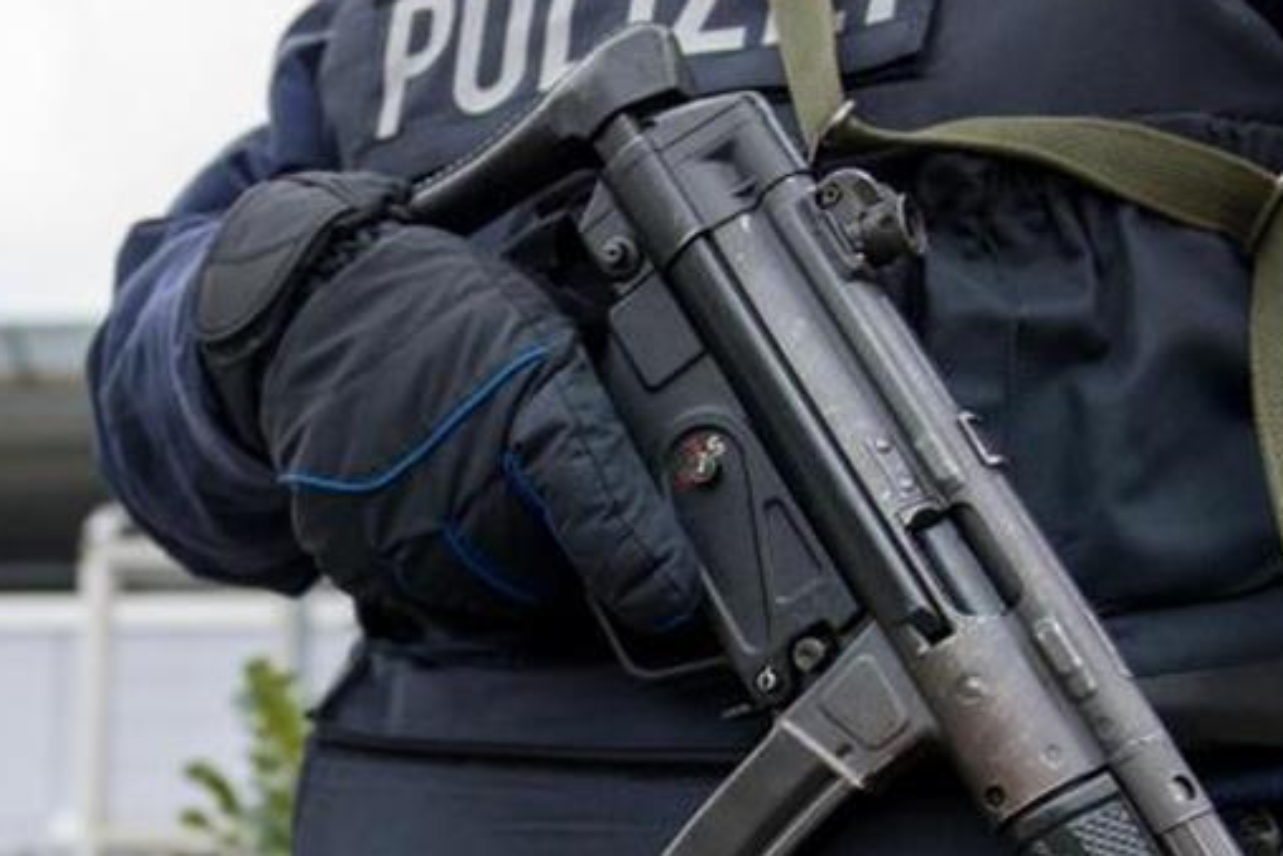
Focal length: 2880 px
Input: Give me the depth of the submachine gun.
Output: About 34.5 inches.
Input: Find the depth of the spot at x=665, y=554.
Output: That's 35.3 inches.
Input: Find the distance between the black glove at x=433, y=417 and the camera.
Output: It's roughly 35.5 inches from the lens.
